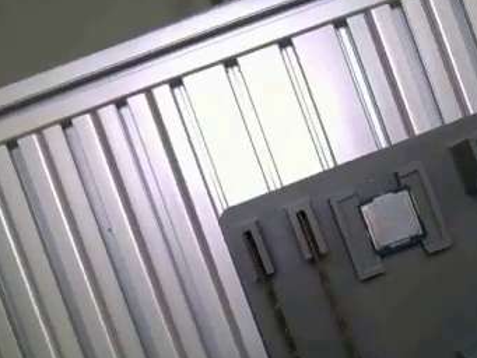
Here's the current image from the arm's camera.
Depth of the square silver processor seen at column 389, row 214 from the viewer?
About 35.4 cm from the camera.

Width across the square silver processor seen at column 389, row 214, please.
Roughly 3.3 cm.

